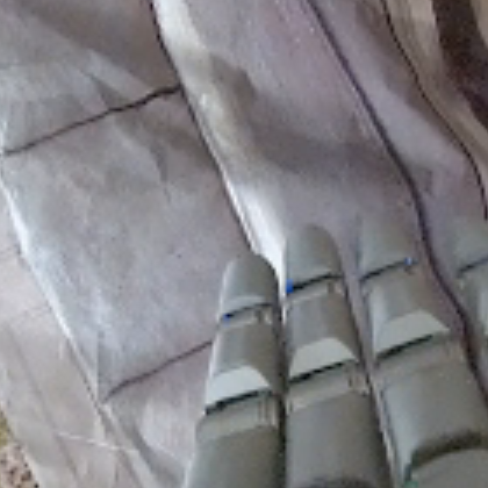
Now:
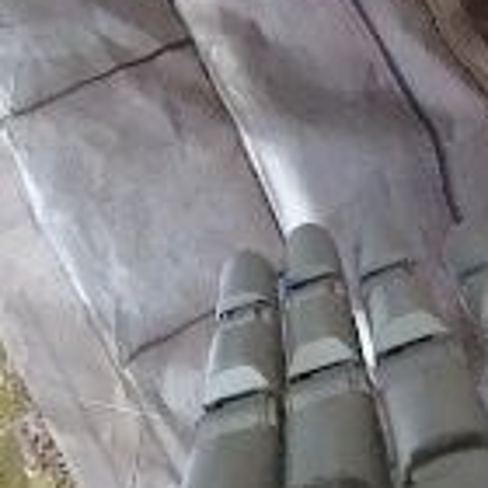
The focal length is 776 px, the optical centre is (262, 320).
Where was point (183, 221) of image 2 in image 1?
[166, 262]
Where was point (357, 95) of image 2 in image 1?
[339, 146]
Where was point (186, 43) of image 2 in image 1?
[176, 90]
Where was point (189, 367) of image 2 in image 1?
[169, 402]
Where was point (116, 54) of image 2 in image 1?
[108, 97]
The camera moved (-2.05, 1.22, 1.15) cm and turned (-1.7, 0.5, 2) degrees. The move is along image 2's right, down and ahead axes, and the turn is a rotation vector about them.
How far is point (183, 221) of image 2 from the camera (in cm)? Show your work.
In image 1: (166, 262)
Lens distortion: small, but non-square pixels can throw off triangulation
Depth by eye ≈ 54.1 cm
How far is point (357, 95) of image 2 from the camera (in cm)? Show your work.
In image 1: (339, 146)
Lens distortion: small, but non-square pixels can throw off triangulation
Depth by eye ≈ 54.6 cm
